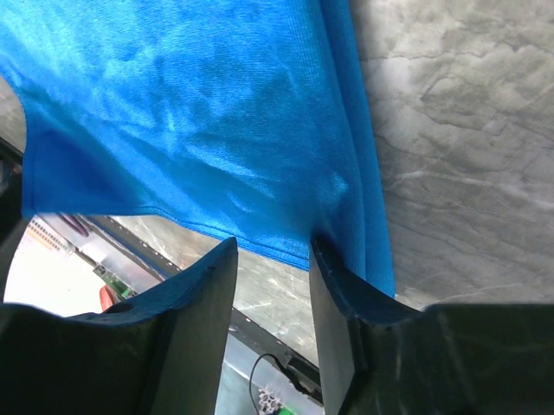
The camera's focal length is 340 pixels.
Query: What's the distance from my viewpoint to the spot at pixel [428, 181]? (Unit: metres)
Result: roughly 0.093 m
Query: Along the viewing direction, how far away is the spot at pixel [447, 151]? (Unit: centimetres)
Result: roughly 8.4 cm
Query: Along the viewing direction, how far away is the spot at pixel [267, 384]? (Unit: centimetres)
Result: roughly 64.9 cm
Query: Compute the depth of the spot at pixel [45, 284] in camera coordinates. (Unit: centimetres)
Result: roughly 217.2 cm
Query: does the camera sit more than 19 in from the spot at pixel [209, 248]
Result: no
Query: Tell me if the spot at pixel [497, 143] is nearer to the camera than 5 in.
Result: yes
